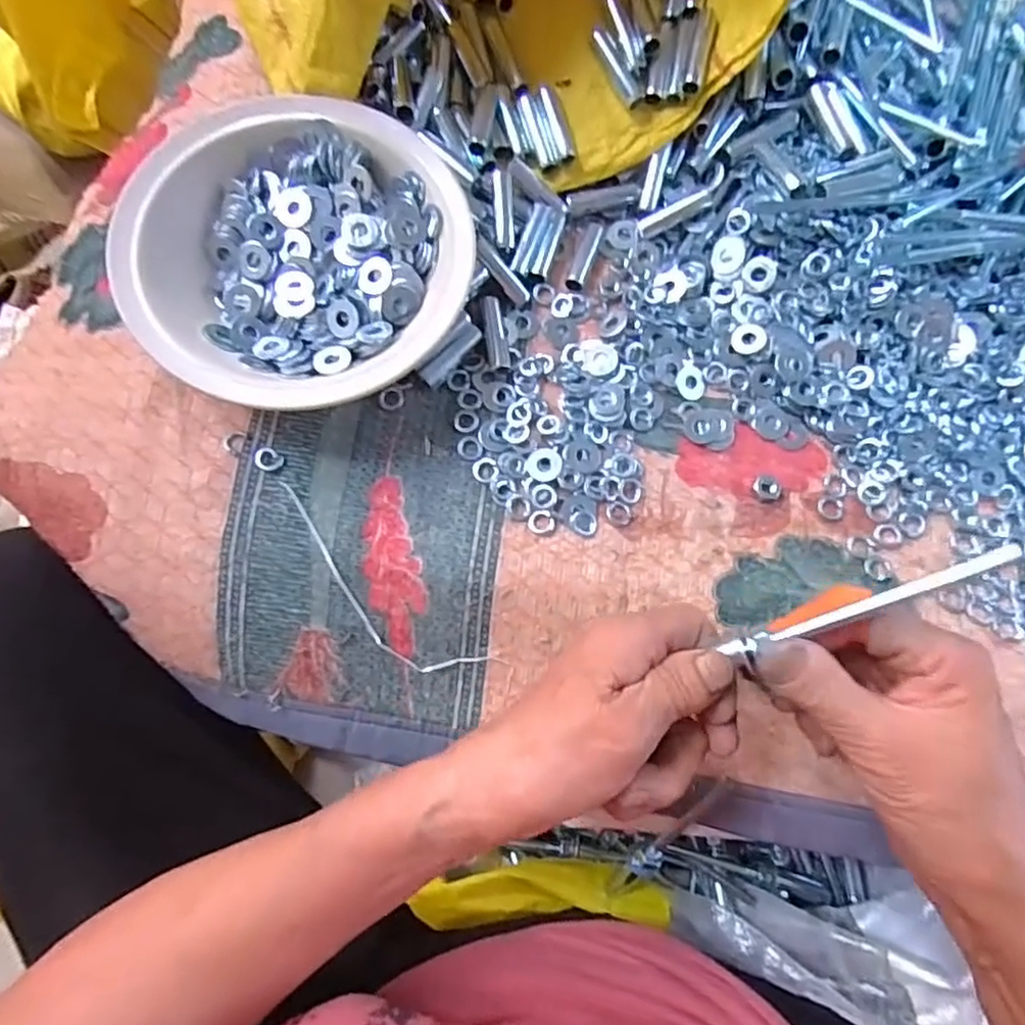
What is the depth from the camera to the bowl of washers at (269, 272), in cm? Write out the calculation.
Edge pixels: (106, 252), (476, 252)
True size across the line of sight ≈ 19.3 cm
Size in the image = 476 - 106 = 370 px
Focal length ≈ 640 px
Distance = focal length · true size / size in the image = 640 · 19.3 / 370 = 33.4 cm
